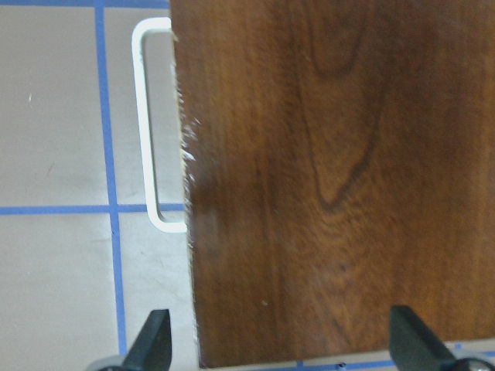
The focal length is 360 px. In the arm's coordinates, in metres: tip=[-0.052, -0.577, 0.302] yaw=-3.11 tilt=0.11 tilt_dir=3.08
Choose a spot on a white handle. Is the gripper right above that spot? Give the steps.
White handle: at (151, 25)
Where the gripper would land: (254, 253)
Offset right in the picture ≈ -0.069 m
Offset up in the picture ≈ 0.166 m
Picture right, in the arm's axes = (cos(yaw), sin(yaw)) = (cos(-3.11), sin(-3.11)) = (-1.000, -0.032)
Picture up, in the arm's axes = (-sin(yaw), cos(yaw)) = (0.032, -1.000)
Move = offset right · picture right + offset up · picture up = -0.069 · (-1.000, -0.032) + 0.166 · (0.032, -1.000) = (0.074, -0.164) m
Target = tip + move = (-0.052, -0.577) + (0.074, -0.164) = (0.022, -0.741) m
Distance to move = √(0.074² + (-0.164)²) = 0.180 m
Lined up (within 0.02 m)? 0.180 ≥ 0.02, so no
